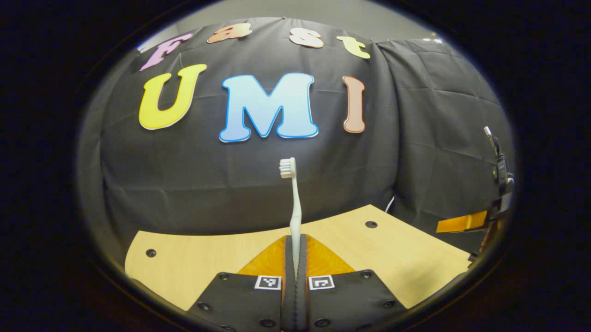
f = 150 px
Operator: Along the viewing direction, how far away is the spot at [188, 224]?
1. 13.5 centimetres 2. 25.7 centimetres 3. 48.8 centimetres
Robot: 3
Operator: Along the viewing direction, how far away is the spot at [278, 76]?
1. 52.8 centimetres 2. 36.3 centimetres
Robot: 1
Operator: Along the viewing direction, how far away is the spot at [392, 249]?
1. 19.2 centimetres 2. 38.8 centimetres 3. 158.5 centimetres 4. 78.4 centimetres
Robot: 2
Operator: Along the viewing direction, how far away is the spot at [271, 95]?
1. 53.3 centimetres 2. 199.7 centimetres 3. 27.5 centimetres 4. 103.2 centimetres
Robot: 1
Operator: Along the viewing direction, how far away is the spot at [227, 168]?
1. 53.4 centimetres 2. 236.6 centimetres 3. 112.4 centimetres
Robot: 1
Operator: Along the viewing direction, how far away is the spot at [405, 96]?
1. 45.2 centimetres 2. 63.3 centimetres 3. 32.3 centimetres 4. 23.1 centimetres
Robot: 2
